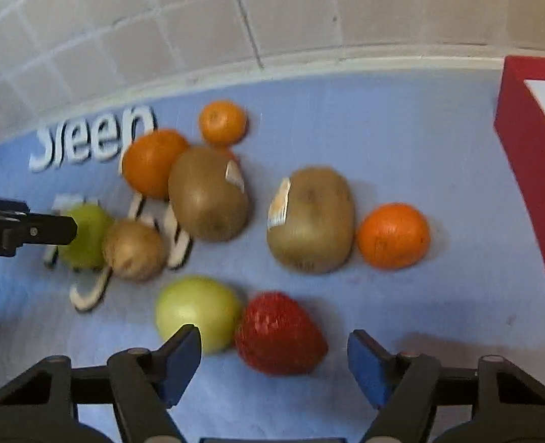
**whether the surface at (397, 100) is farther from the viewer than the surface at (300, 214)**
Yes

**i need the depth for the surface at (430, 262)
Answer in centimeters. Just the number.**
20.8

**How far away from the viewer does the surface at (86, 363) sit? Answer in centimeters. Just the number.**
22.2

